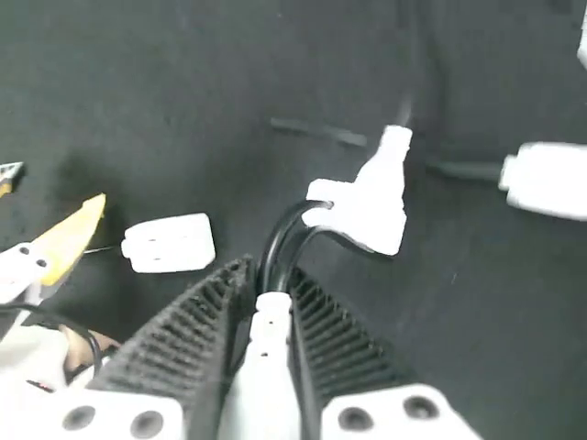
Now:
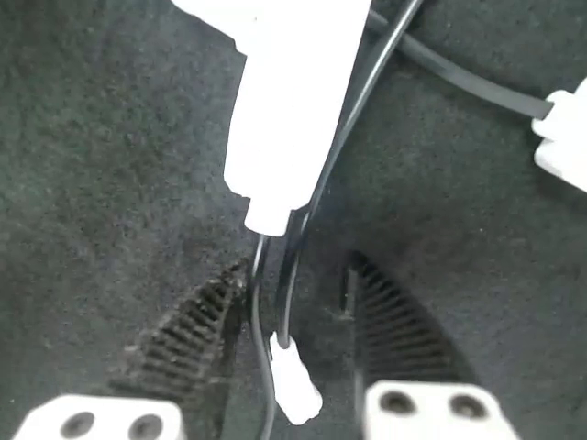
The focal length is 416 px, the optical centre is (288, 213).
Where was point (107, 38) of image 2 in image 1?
[290, 165]
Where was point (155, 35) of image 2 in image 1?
[311, 159]
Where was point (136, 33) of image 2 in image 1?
[302, 160]
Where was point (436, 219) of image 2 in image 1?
[472, 215]
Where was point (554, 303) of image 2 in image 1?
[565, 251]
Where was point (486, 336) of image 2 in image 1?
[532, 284]
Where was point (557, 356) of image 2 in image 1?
[585, 288]
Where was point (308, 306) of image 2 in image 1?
[414, 286]
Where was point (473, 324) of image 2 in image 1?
[520, 277]
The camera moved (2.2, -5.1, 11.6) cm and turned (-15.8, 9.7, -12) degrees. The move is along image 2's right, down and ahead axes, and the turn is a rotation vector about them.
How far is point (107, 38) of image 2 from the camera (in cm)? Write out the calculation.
Same point in image 1: (290, 165)
Lens distortion: small
Without the rotation = (290, 165) rotated by (15.8, -9.7, 12) degrees = (240, 35)
Shift in x = 240 - 107 = 133 px
Pixels from centre = 240 - 288 = -48 px
Depth = (focal length * move right - pixels from centre * move ahead) / shift = (416 * 2.2 - (-48) * 11.6) / 133 = (915.2 - (-556.8)) / 133 = 1472 / 133 = 11.1 cm
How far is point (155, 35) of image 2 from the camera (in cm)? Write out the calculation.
Same point in image 1: (311, 159)
Lens distortion: small
Without the rotation = (311, 159) rotated by (15.8, -9.7, 12) degrees = (264, 34)
Shift in x = 264 - 155 = 109 px
Pixels from centre = 264 - 288 = -24 px
Depth = (focal length * move right - pixels from centre * move ahead) / shift = (416 * 2.2 - (-24) * 11.6) / 109 = (915.2 - (-278.4)) / 109 = 1193.6 / 109 = 11.0 cm
